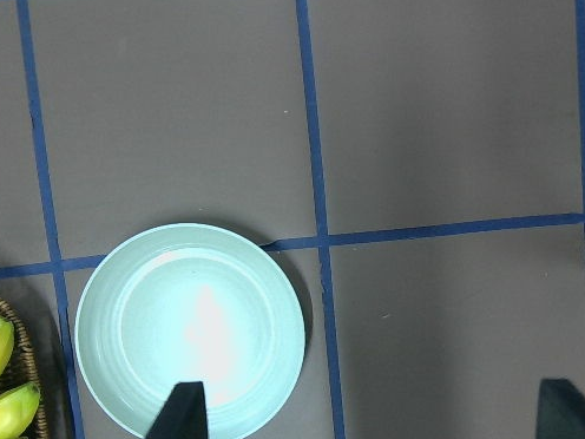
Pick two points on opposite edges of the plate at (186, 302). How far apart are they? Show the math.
True span ≈ 19.4 cm
Opposite edges: (77, 318), (303, 348)
Span in pixels = √((303 − 77)² + (348 − 318)²) = 228 px
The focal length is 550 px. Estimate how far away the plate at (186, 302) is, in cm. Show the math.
Depth = focal length × true span ÷ span in pixels = 550 × 19.4 ÷ 228 = 46.8 cm
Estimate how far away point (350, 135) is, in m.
0.48
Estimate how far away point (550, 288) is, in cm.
49.9
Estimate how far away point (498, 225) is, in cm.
49.3
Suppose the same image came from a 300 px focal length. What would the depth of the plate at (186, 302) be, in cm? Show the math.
Depth = focal length × true span ÷ span in pixels = 300 × 19.4 ÷ 228 = 25.5 cm
